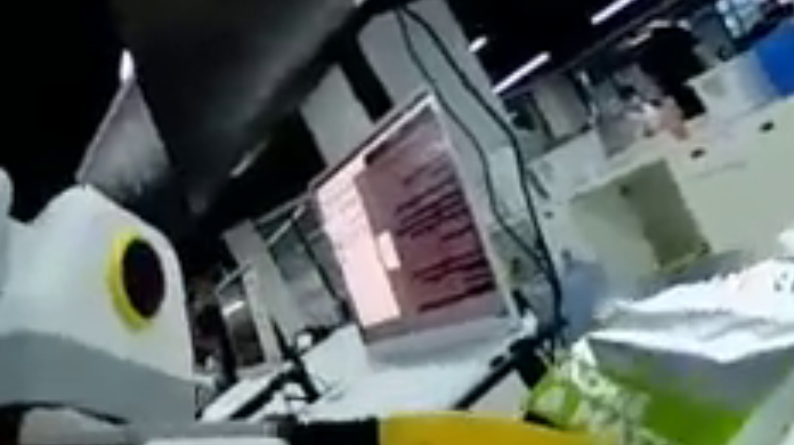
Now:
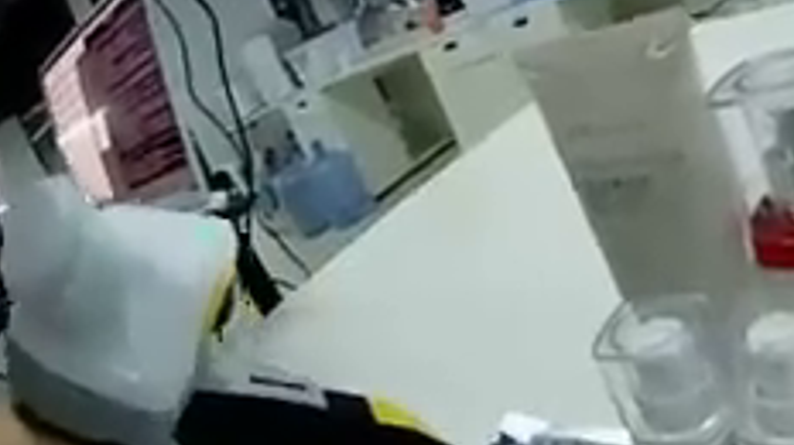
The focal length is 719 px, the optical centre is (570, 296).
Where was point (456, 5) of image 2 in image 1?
[697, 110]
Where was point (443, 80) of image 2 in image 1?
[690, 187]
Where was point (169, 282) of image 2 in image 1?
moved
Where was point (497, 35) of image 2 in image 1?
[746, 141]
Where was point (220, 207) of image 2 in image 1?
[530, 334]
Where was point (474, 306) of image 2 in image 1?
out of view
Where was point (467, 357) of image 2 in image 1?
out of view
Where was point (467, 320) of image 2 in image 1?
out of view
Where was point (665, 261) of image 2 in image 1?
out of view
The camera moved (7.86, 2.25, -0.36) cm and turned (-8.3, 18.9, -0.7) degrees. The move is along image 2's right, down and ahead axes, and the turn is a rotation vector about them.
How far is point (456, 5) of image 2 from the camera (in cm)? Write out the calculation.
In image 1: (697, 110)
Lens distortion: too large to triangulate
Depth ≈ 328.4 cm
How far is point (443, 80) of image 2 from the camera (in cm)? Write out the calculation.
In image 1: (690, 187)
Lens distortion: too large to triangulate
Depth ≈ 310.5 cm
